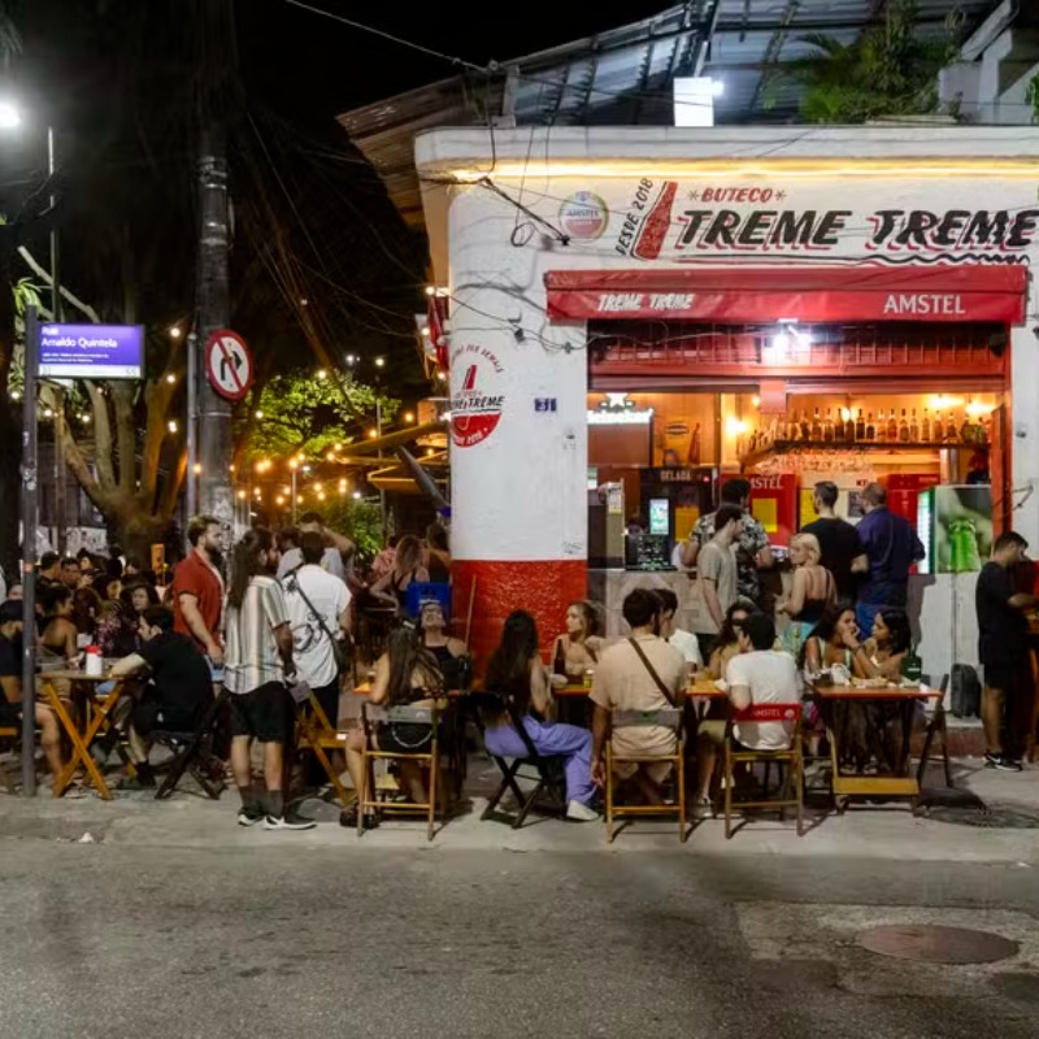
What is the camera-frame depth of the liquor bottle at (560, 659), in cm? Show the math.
Opposite edges: (558, 637), (560, 676)
Physical size across the view ≈ 28.3 cm
Apparent size = √((560 - 558)² + (676 - 637)²) = 39 px
Focal length ≈ 1300 px
Depth = focal length · physical size / apparent size = 1300 · 28.3 / 39 = 943.3 cm
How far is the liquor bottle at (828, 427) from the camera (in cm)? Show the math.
Opposite edges: (828, 411), (829, 444)
Physical size across the view ≈ 33.3 cm
Apparent size = √((829 - 828)² + (444 - 411)²) = 33 px
Depth = focal length · physical size / apparent size = 1300 · 33.3 / 33 = 1311.8 cm
